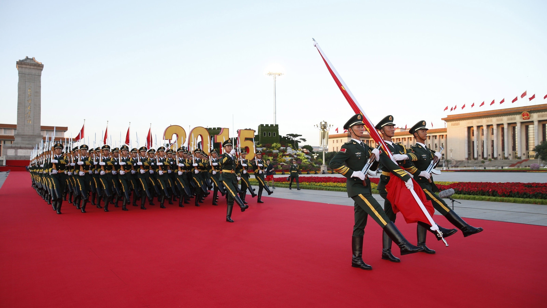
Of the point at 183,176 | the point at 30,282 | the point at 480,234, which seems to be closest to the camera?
the point at 30,282

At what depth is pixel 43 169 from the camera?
34.4 ft

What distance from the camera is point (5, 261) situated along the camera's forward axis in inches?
178

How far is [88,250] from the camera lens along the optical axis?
510 cm

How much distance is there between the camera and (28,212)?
356 inches

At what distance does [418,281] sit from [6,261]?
16.5 ft

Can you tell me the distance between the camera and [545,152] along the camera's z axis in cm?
4709

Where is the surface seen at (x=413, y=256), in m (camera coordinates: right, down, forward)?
(1.88, 1.37, 4.72)

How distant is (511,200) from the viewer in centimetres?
1007

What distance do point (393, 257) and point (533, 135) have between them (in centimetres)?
7201

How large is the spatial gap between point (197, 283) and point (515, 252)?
13.7 ft

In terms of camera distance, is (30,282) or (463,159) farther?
(463,159)

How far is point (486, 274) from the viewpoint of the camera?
3854mm

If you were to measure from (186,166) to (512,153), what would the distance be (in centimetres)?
7003

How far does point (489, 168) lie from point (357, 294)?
194 ft

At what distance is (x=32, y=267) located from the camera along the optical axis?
4293 mm

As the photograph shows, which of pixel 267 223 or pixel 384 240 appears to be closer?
pixel 384 240

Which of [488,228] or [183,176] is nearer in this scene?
[488,228]

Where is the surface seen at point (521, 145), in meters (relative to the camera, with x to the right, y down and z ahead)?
(43.53, -1.44, 61.97)

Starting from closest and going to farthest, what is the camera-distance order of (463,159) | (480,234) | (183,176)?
(480,234) < (183,176) < (463,159)

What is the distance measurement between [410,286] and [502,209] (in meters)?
6.84

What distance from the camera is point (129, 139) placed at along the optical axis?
1471 centimetres

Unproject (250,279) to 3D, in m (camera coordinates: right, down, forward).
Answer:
(-0.25, 1.35, 3.81)
